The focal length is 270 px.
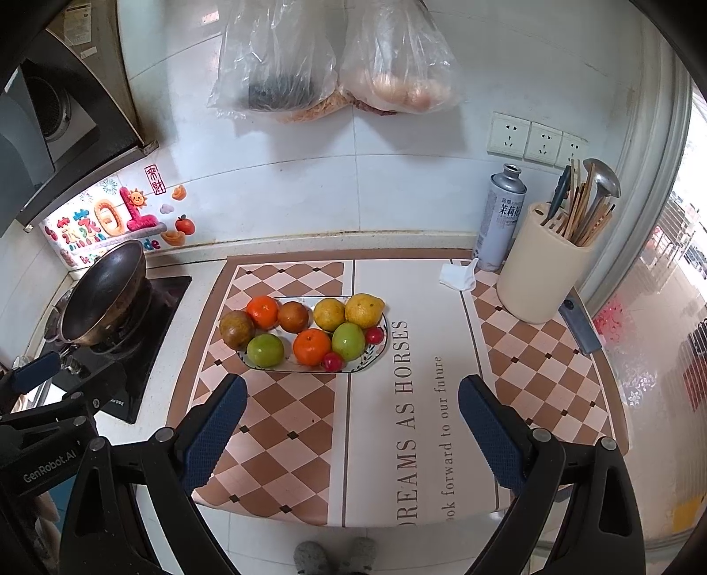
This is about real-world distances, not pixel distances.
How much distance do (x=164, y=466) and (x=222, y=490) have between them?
38.5 centimetres

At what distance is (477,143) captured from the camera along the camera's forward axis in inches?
16.92

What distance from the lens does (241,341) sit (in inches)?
16.51

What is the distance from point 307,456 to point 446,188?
0.56 m

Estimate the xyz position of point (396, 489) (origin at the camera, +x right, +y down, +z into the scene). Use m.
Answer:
(0.064, 0.267, 0.315)

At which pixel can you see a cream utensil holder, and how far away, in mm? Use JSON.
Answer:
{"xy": [541, 269], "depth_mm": 389}

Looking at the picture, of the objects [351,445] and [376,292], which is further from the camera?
[376,292]

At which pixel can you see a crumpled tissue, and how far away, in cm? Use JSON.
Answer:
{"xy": [459, 274], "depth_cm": 55.8}

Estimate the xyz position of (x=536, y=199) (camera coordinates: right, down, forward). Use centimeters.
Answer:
(43.1, -23.6, 49.8)

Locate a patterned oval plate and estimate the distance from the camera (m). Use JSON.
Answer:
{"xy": [379, 351], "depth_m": 0.436}

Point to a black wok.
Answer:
(104, 294)

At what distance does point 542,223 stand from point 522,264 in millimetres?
88

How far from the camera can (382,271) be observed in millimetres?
592

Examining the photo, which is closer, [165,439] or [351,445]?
[165,439]

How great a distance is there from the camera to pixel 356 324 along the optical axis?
17.56 inches

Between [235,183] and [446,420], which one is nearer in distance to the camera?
[446,420]

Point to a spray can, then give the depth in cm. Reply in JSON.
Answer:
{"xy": [499, 216], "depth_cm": 46.9}

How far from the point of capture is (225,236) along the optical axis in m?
0.63

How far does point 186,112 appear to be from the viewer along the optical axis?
369 millimetres

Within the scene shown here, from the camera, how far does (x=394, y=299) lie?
54.1 cm

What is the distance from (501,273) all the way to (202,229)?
717mm

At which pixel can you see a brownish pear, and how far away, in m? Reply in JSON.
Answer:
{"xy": [237, 329], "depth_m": 0.415}

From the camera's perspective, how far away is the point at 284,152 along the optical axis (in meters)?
0.47
